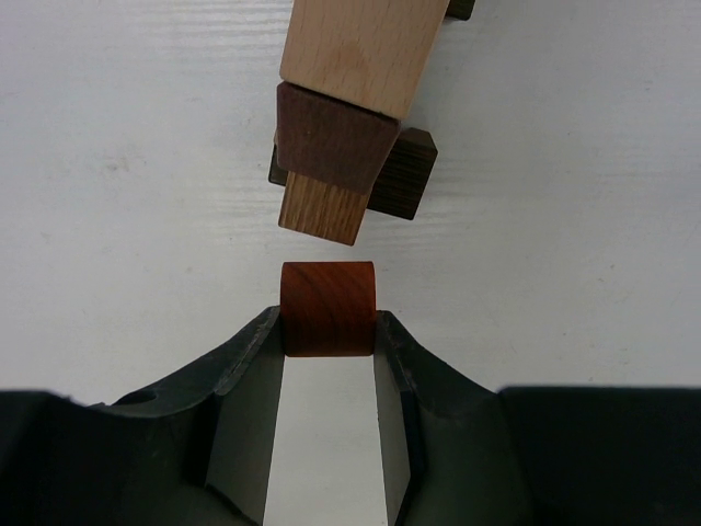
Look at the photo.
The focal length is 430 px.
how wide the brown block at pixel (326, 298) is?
3.0 cm
